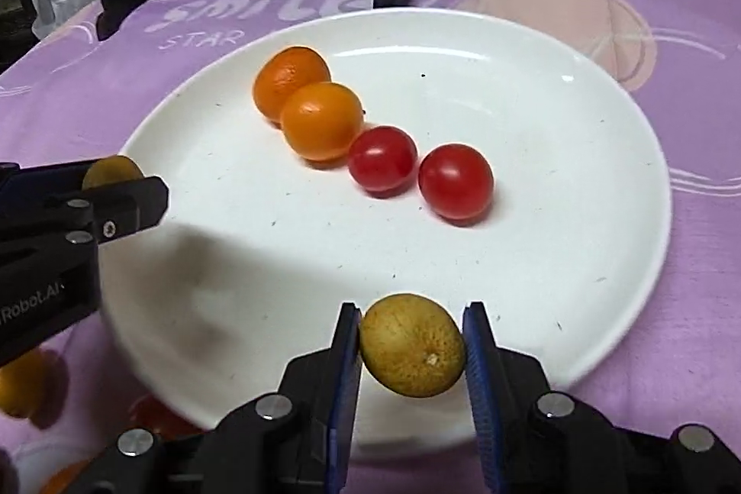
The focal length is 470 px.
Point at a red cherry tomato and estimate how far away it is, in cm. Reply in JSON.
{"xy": [453, 177], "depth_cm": 18.3}
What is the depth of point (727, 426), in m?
0.123
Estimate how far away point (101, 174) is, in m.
0.143
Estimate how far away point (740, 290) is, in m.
0.156
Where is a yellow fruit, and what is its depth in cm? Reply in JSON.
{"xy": [411, 346], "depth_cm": 9.7}
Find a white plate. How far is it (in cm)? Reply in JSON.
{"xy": [241, 280], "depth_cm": 18.4}
